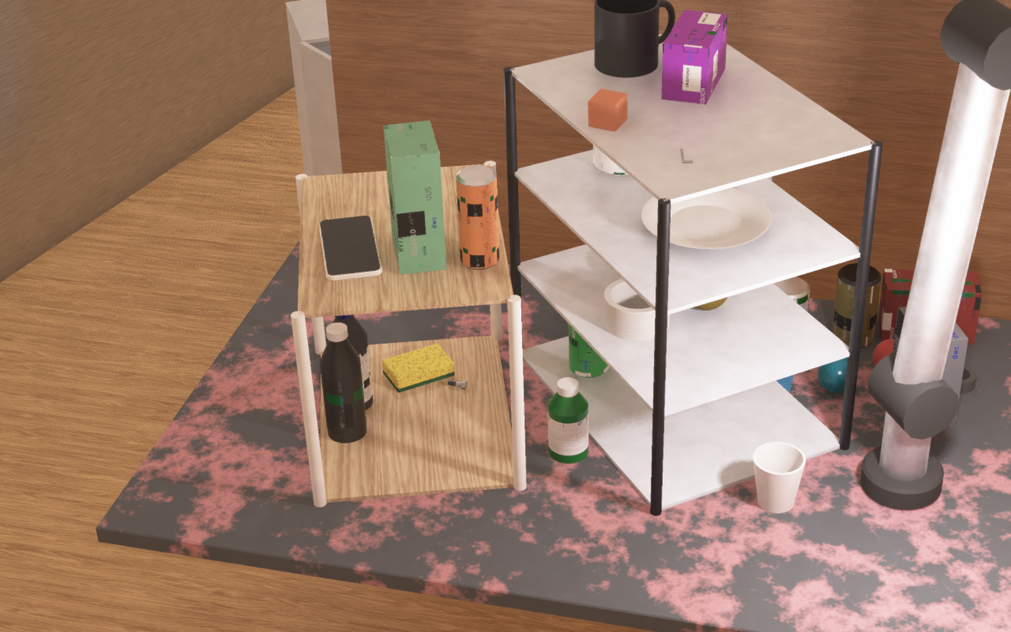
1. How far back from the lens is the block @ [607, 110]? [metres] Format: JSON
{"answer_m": 2.11}
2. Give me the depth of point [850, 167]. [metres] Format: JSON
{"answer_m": 2.82}
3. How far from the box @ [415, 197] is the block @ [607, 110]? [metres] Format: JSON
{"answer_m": 0.27}
